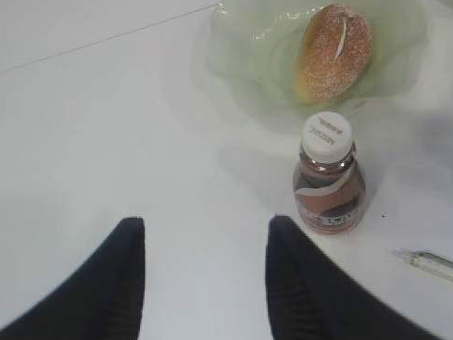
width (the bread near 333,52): 65 mm
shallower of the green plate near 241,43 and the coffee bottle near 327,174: The coffee bottle
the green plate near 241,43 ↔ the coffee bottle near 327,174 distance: 250 mm
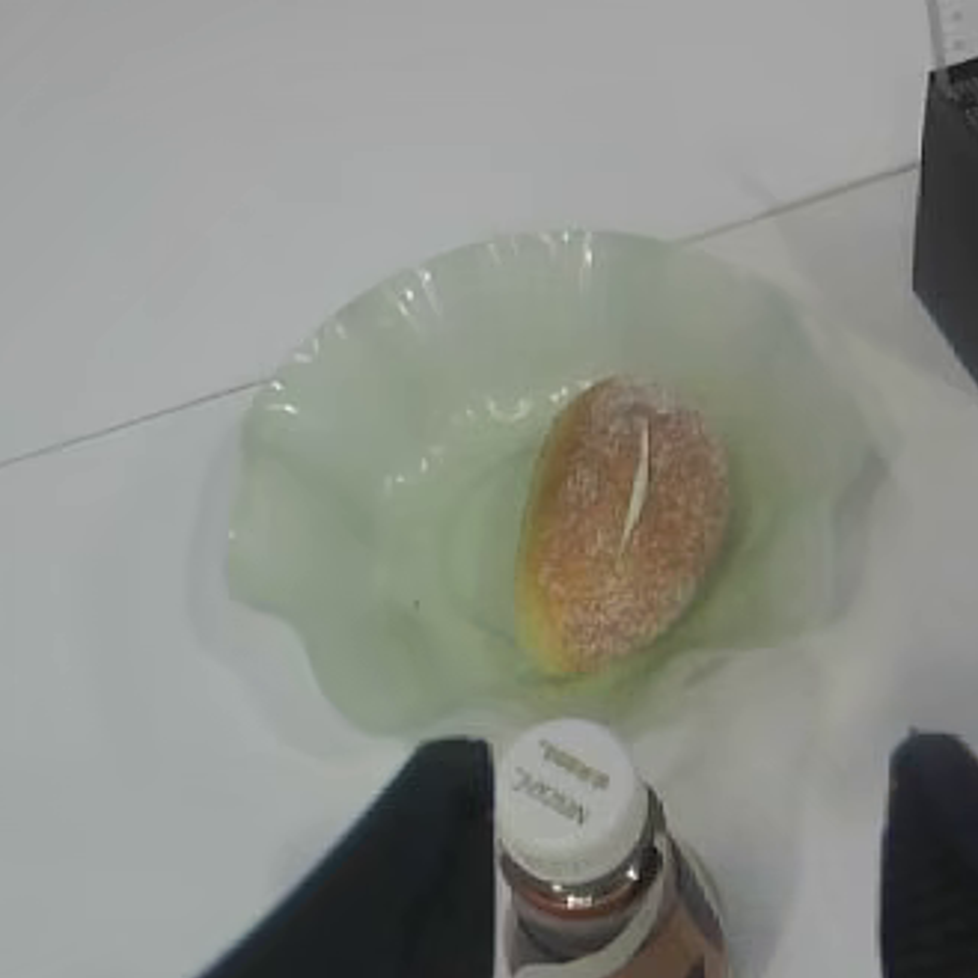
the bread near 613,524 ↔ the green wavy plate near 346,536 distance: 113 mm
